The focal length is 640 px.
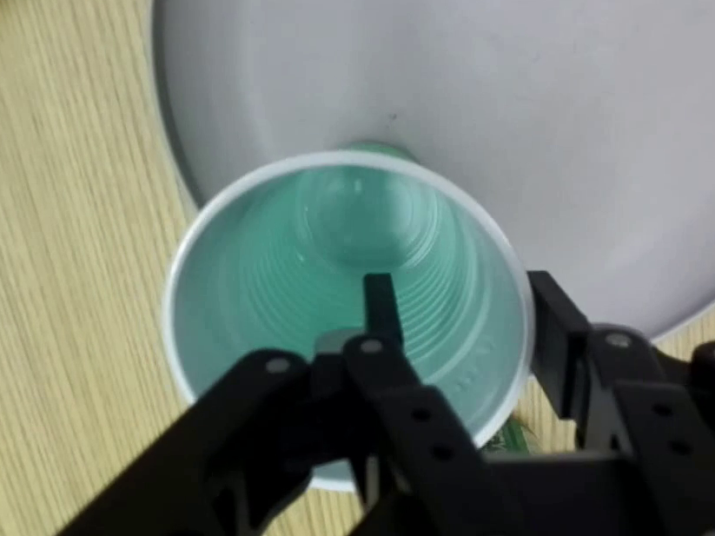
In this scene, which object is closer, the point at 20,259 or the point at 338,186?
the point at 338,186

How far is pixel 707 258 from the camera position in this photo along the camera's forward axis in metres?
0.269

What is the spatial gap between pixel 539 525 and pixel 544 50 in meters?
0.208

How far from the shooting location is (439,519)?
7.5 centimetres

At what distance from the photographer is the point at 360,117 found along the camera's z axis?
0.261 m

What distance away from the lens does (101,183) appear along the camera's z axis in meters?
0.275

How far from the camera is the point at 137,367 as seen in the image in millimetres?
300

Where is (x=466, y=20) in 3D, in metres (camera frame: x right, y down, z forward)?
(0.043, -0.097, 0.248)

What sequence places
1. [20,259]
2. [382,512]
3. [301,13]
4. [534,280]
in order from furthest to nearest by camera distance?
[20,259], [301,13], [534,280], [382,512]

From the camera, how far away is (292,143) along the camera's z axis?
0.871ft

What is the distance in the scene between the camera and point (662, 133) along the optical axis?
25.6cm

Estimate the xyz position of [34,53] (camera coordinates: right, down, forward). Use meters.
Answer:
(-0.135, -0.090, 0.261)

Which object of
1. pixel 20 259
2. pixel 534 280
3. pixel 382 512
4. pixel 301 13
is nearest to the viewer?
pixel 382 512

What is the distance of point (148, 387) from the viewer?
302 mm

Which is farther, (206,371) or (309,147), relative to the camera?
(309,147)

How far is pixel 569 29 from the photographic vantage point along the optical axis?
0.809 ft

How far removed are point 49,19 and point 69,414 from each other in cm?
18.2

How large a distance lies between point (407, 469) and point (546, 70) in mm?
207

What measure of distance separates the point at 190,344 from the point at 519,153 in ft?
0.530

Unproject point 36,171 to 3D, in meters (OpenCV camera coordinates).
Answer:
(-0.141, -0.042, 0.275)

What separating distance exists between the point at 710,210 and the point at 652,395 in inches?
7.57

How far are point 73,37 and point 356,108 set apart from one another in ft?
0.396

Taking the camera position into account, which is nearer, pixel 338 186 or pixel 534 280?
pixel 534 280
